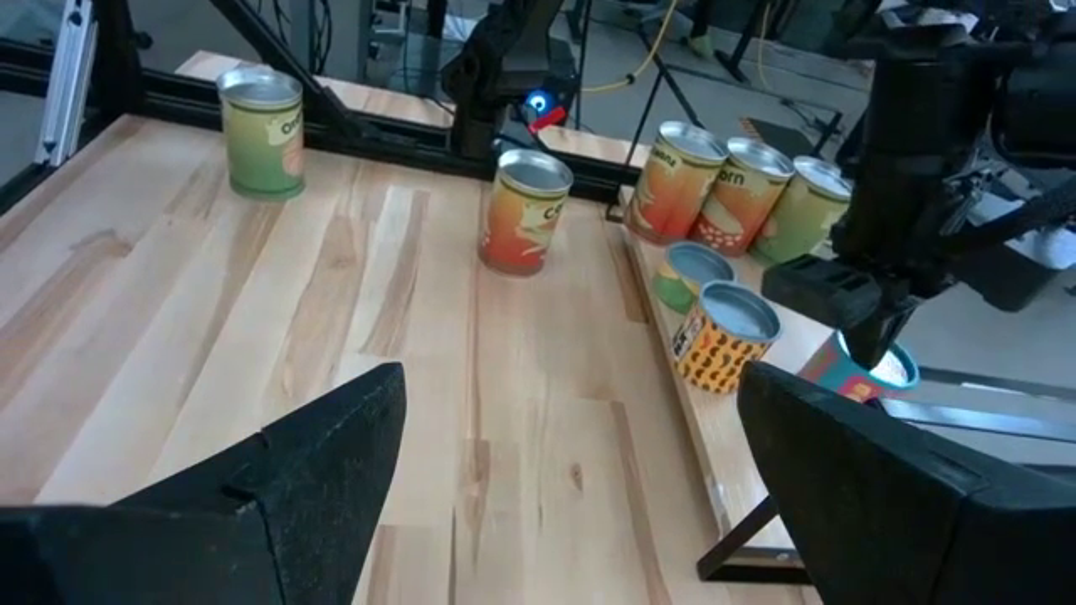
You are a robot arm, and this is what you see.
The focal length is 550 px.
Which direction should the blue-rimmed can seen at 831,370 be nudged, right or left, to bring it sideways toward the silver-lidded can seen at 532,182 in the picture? left
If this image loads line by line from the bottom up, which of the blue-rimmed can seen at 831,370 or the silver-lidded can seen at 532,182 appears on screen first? the blue-rimmed can
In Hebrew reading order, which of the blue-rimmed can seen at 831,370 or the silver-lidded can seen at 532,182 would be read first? the blue-rimmed can
